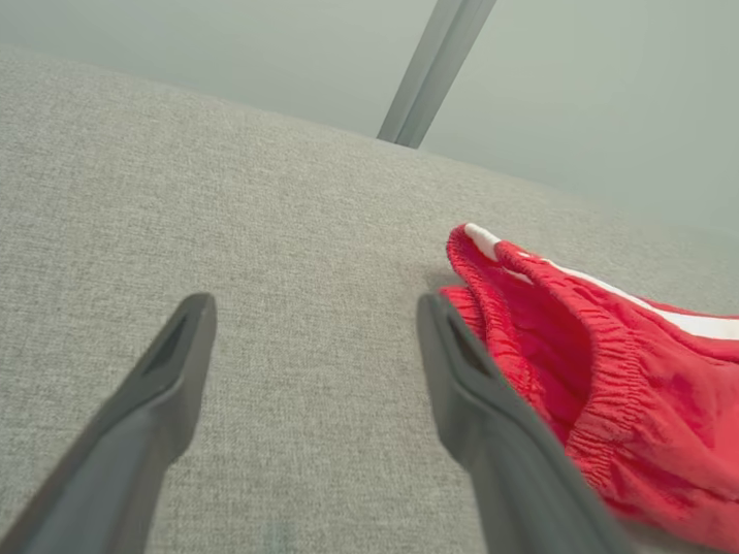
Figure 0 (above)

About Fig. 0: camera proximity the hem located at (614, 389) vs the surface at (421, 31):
The hem located at (614, 389)
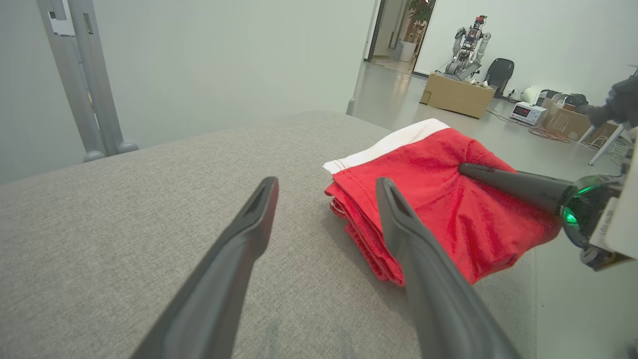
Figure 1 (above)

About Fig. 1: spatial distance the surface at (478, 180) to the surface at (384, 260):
0.118 meters
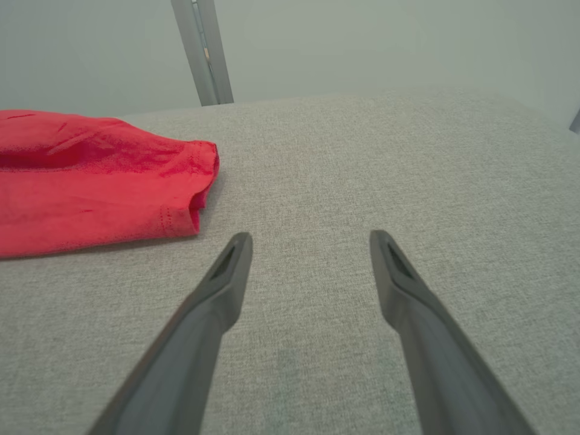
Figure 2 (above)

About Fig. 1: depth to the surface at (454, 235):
0.199 meters
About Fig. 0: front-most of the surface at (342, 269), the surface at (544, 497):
The surface at (544, 497)
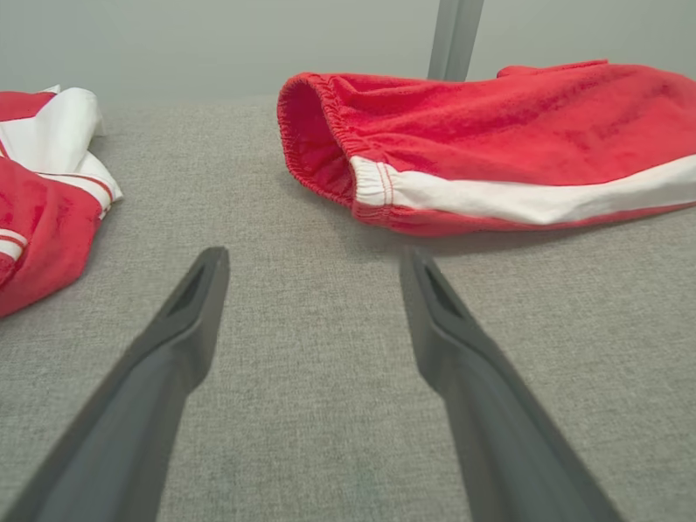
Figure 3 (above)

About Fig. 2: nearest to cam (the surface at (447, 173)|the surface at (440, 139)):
The surface at (447, 173)
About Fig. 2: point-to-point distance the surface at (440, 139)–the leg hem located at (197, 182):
0.226 meters
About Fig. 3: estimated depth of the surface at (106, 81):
0.618 meters
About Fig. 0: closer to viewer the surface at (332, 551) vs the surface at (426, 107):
The surface at (332, 551)
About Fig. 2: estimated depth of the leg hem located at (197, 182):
0.220 meters
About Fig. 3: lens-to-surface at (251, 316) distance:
0.197 meters
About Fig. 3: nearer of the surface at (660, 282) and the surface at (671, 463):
The surface at (671, 463)
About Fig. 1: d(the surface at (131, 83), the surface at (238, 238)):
0.613 meters
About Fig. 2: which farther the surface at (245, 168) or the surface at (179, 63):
The surface at (179, 63)
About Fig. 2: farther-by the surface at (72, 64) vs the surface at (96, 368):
0.446 meters
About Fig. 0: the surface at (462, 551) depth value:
0.169 meters
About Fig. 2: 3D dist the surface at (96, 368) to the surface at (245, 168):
0.170 meters
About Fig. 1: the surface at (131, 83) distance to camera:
0.504 meters
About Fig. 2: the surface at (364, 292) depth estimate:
0.168 meters
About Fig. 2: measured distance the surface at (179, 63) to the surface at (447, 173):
0.589 meters
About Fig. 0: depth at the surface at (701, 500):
0.198 meters
